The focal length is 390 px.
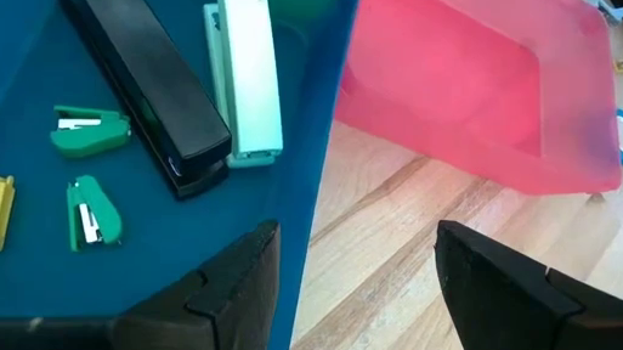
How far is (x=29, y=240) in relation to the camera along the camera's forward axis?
0.21 meters

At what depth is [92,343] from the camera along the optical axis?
3.7cm

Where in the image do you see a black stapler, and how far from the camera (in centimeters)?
(141, 68), 20.1 centimeters

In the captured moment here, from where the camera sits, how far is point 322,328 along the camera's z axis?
0.26m

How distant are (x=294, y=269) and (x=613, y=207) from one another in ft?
1.26

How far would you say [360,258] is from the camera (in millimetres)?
282

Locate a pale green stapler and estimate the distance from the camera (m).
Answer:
(248, 68), 0.232 m

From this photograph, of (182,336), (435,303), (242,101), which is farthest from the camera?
(435,303)

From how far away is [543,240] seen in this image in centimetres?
35.5

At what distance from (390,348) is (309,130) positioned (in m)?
0.16

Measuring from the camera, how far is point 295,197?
0.23 meters

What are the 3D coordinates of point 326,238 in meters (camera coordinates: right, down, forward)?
(0.010, 0.044, 0.276)

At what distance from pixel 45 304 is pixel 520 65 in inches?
17.49

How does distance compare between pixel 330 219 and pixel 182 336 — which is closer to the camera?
pixel 182 336

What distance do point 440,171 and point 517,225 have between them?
0.09m

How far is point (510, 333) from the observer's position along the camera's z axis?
7.1cm

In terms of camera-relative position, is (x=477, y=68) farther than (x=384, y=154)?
Yes

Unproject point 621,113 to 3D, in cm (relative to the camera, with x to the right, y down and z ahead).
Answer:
(33.1, -6.5, 40.7)

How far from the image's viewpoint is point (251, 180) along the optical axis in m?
0.26
